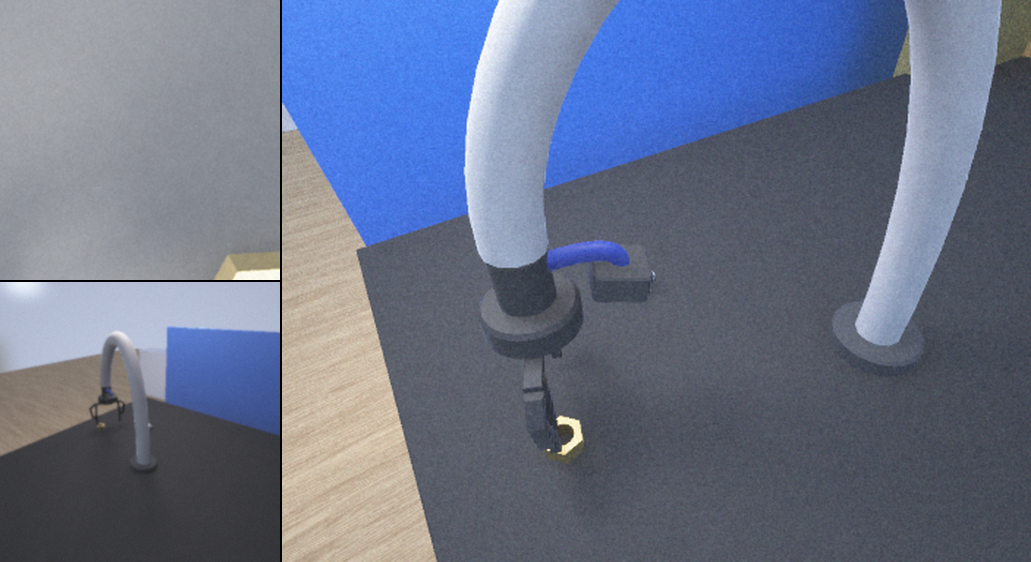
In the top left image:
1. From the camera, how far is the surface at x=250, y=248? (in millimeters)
About 144 millimeters.
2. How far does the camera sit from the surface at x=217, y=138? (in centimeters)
About 14.2 centimeters.
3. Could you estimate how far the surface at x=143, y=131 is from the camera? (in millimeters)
About 143 millimeters.
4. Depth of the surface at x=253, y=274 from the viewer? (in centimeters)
About 12.8 centimeters.
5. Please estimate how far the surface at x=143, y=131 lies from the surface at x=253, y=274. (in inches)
About 2.2 inches.
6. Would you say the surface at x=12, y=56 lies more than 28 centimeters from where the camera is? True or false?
False.
